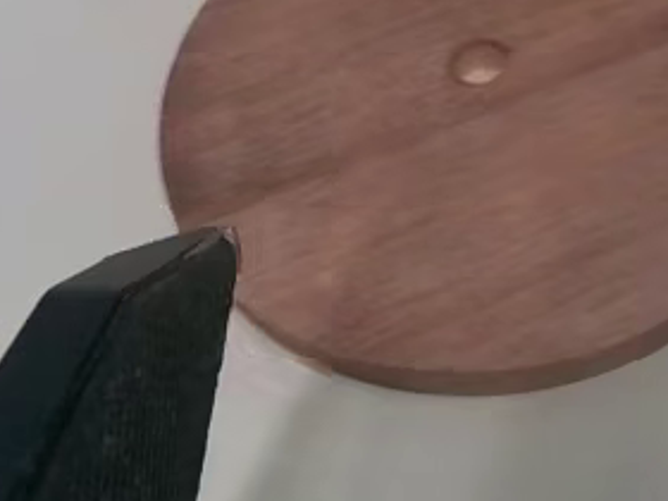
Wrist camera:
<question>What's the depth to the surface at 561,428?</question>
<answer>about 16.1 centimeters</answer>
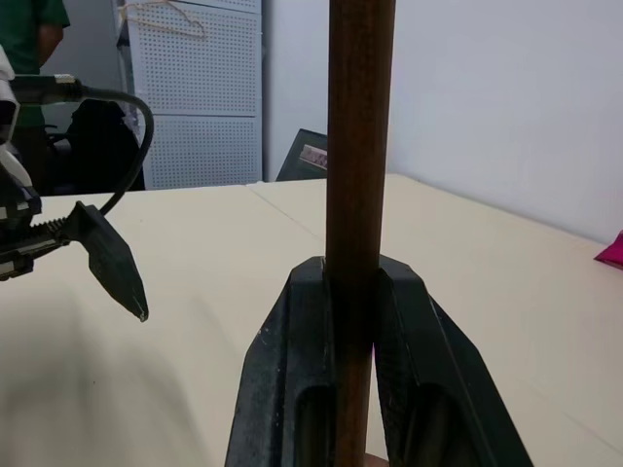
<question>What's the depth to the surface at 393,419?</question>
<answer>about 6.8 centimeters</answer>
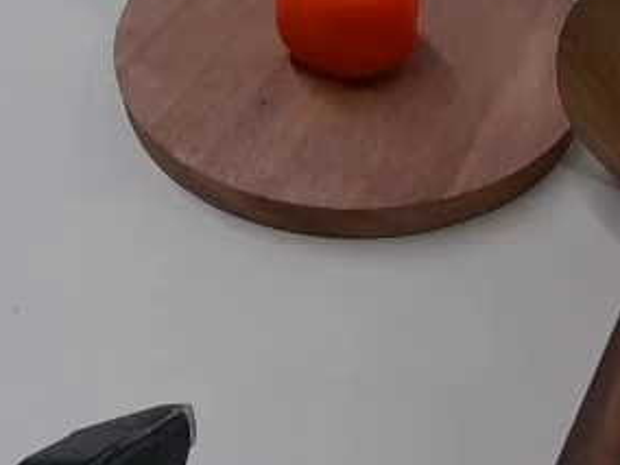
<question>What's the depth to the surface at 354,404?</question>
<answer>about 19.4 centimeters</answer>
